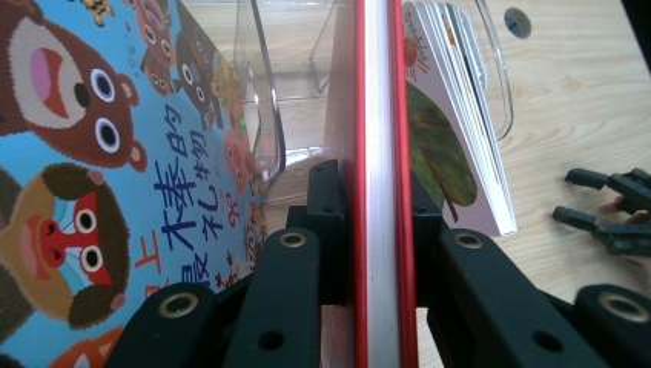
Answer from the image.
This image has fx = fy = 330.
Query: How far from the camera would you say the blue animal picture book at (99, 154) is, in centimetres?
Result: 10.5 cm
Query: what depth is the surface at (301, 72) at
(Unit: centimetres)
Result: 35.1 cm
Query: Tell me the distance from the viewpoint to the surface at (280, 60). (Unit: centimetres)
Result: 34.8 cm
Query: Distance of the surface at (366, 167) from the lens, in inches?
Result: 3.1 in
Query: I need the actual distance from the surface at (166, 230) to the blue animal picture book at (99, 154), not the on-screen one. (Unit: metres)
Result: 0.042 m
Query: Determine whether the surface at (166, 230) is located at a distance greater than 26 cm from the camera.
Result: No
